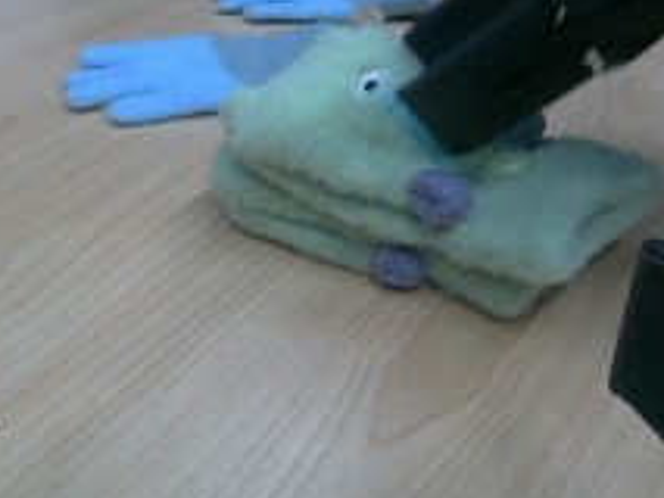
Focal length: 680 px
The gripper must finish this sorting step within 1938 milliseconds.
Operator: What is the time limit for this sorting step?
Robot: The time limit is 1938 milliseconds.
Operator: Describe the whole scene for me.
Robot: A folded, fuzzy pale green knit item with purple pompoms and a small eye lies on a light wood-grain surface. Blue gloves lie behind it, one of them showing a grey cuff. Black gripper parts reach in from the right, with one over the green item.
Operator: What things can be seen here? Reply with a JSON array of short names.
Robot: ["fuzzy green folded knit item", "blue gloves", "black gripper parts", "wood-grain surface"]
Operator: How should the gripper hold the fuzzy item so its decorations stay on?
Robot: Grip the folded fabric gently, avoiding decorations.
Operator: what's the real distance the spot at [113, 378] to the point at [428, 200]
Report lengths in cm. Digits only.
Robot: 9.4
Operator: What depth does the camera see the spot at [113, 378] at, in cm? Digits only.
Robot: 17.0
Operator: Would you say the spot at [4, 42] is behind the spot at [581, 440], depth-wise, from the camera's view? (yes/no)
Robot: yes
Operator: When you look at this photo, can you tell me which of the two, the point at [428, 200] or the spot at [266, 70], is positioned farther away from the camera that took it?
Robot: spot at [266, 70]
